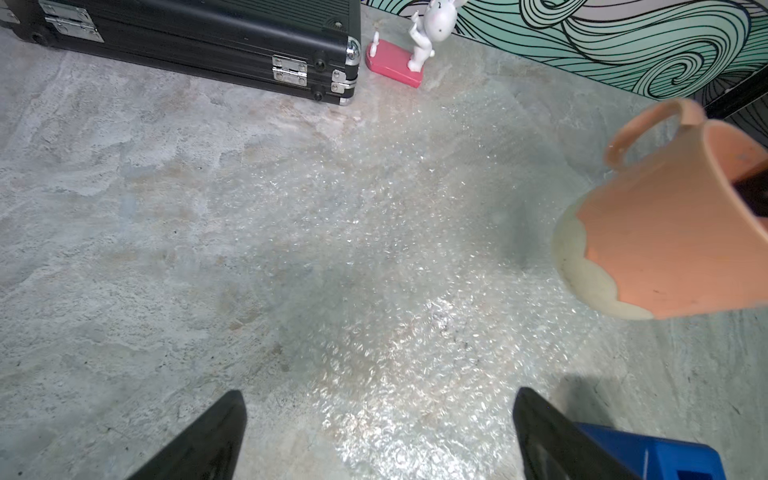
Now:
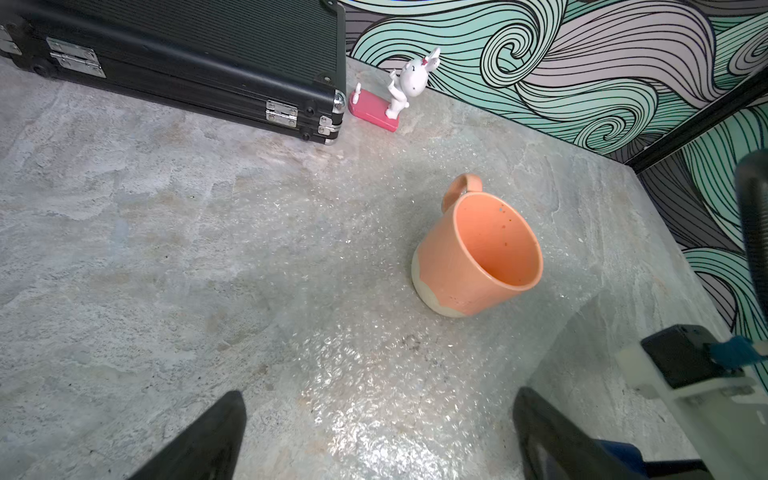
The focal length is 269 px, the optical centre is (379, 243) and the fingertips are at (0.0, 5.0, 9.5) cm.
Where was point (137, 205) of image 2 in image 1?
[144, 178]
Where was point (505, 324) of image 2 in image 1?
[546, 302]
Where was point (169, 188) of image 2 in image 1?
[176, 160]
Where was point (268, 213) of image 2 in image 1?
[279, 183]
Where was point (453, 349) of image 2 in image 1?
[487, 331]
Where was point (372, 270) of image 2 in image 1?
[393, 244]
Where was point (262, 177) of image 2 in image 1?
[272, 144]
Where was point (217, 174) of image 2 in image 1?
[225, 143]
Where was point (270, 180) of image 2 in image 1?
[281, 147]
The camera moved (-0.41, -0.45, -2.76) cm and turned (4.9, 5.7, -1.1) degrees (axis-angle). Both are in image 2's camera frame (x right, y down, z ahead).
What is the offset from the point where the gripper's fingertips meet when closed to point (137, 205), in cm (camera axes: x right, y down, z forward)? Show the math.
Same point in image 1: (144, 178)
Lens distortion: small
With the camera's turn undone = (144, 178) rotated by (-4.9, -5.7, 1.1) degrees = (99, 192)
Parallax in x = 99 - 137 = -38 px
Pixels from centre = 99 - 379 = -280 px
Depth = (focal length * move right - pixels from centre * move ahead) / parallax = (269 * (-0.41) - (-280) * (-2.76)) / (-38) = (-110.29 - 772.8) / (-38) = -883.09 / (-38) = 23.2 cm
Right of the camera = (x - centre x) * depth / focal length = (137 - 379) * 23.2 / 269 = -20.9 cm
Down from the camera = (y - centre y) * depth / focal length = (205 - 243) * 23.2 / 269 = -3.3 cm
Offset = (right, down, depth) - fingertips = (-20.9, -3.3, 23.2) - (0.0, 5.0, 9.5) = (-20.9, -8.3, 13.7) cm
Between the fingers? no
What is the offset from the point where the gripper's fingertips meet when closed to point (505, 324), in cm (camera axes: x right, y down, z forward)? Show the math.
Same point in image 1: (546, 302)
Lens distortion: small
With the camera's turn undone = (546, 302) rotated by (-4.9, -5.7, 1.1) degrees = (513, 326)
Parallax in x = 513 - 505 = 8 px, too small to triangulate
Estimated depth: about 31.2 cm
Right of the camera: about 14.7 cm
Down from the camera: about 8.7 cm
Offset = (right, down, depth) - fingertips = (14.7, 8.7, 31.2) - (0.0, 5.0, 9.5) = (14.7, 3.7, 21.7) cm
Between the fingers? no
